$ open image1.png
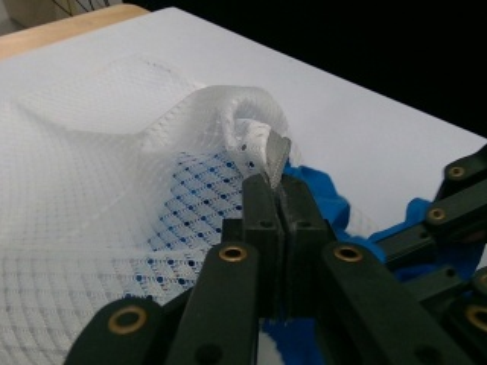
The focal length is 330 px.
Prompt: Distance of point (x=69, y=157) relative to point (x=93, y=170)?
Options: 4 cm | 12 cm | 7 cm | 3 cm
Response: 3 cm

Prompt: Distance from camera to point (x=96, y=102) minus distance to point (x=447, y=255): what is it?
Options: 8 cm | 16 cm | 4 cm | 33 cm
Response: 16 cm

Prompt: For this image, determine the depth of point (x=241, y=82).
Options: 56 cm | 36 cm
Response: 36 cm

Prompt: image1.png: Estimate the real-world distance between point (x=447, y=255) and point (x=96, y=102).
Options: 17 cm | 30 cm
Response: 30 cm

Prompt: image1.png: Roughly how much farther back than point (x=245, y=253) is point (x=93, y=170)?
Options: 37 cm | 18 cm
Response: 18 cm

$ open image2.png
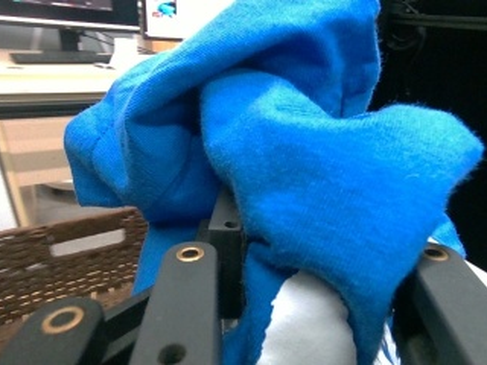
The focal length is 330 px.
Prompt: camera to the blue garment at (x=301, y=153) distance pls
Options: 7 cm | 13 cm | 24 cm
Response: 7 cm

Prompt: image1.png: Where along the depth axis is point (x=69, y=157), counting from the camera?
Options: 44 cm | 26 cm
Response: 26 cm

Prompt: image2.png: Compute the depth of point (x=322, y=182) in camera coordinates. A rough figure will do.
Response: 7 cm

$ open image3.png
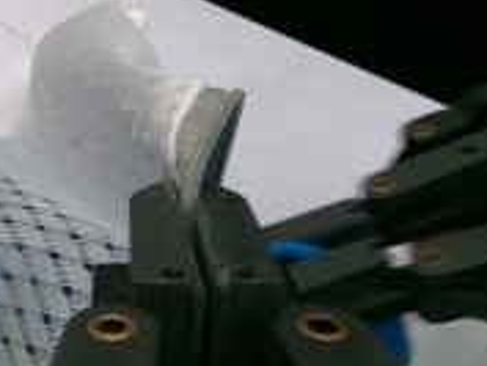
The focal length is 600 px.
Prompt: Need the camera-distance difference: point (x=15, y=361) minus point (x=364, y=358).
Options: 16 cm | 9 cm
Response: 9 cm

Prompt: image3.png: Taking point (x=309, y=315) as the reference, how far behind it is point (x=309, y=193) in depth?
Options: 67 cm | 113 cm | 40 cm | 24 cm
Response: 24 cm

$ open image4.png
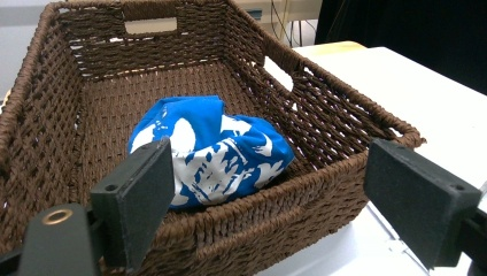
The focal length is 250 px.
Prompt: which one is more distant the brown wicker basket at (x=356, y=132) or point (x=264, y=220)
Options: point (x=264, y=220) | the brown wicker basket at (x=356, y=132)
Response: the brown wicker basket at (x=356, y=132)

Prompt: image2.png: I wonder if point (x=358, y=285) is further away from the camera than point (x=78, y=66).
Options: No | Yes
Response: No

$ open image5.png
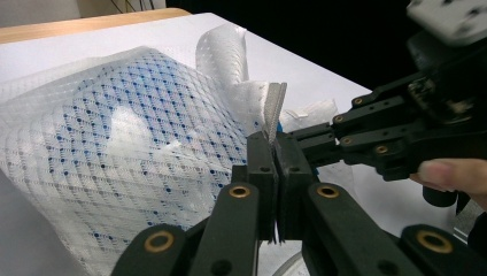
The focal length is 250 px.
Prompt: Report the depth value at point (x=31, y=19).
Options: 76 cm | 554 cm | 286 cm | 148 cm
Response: 148 cm

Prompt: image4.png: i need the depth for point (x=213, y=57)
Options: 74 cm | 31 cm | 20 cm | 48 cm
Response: 48 cm

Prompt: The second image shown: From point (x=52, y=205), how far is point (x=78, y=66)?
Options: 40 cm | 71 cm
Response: 71 cm

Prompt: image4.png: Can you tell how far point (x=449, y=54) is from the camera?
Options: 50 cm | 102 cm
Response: 102 cm

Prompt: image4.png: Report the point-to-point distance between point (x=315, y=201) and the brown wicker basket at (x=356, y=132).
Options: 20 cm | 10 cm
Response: 10 cm

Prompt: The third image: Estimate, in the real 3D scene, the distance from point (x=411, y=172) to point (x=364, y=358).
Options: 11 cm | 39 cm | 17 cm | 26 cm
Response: 11 cm

